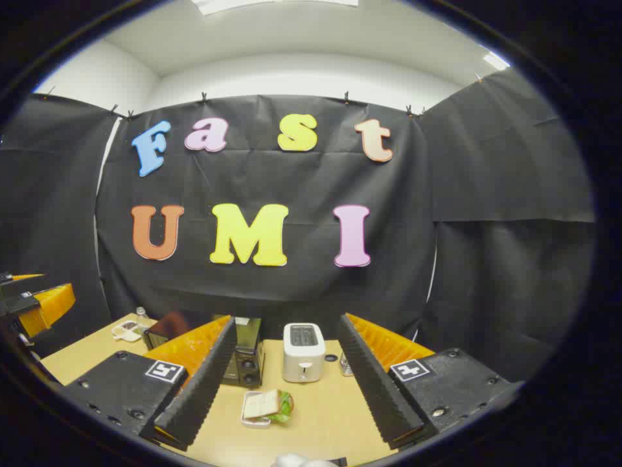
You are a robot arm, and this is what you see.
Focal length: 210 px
At what distance from the camera does the white toaster @ (303, 352) appear (centimeters)?
=> 47.1 cm
How far does the camera sit from the spot at pixel (216, 229) (centimeters)?
=> 85.7 cm
Camera distance of the oven @ (245, 353) (centimeters)?
=> 42.3 cm
In this image, is the spot at pixel (370, 274) over 50 cm away from the camera? (yes/no)
=> yes
For the log: distance between the oven @ (245, 353) and the white toaster @ (303, 352) (centimeters)?
=> 15.3 cm
Estimate depth: the spot at pixel (111, 309). Measure in centimeters.
=> 71.5 cm
How far into the scene is the spot at pixel (242, 264), counting from the camera (centimeters)?
=> 86.4 cm
Please report the distance between the lens and the spot at pixel (405, 210). Measure in centimeters.
=> 93.1 cm
